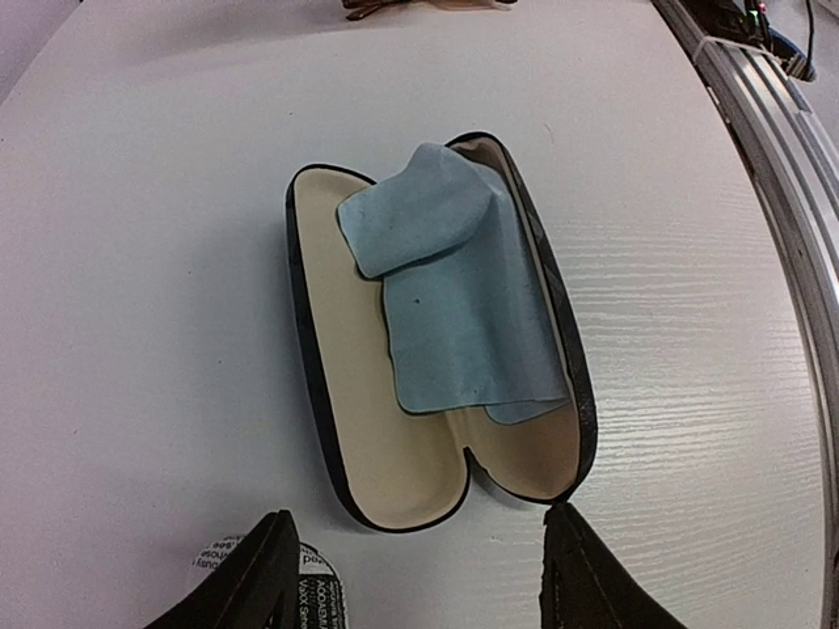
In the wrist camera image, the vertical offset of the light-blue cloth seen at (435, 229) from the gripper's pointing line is 36 millimeters up.
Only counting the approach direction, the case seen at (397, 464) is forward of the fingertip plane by 64 millimeters.
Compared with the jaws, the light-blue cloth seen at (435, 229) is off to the right.
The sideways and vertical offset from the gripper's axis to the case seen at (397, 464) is 4 millimeters left and 40 millimeters down.
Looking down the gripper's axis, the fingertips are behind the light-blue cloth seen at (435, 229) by 125 millimeters.
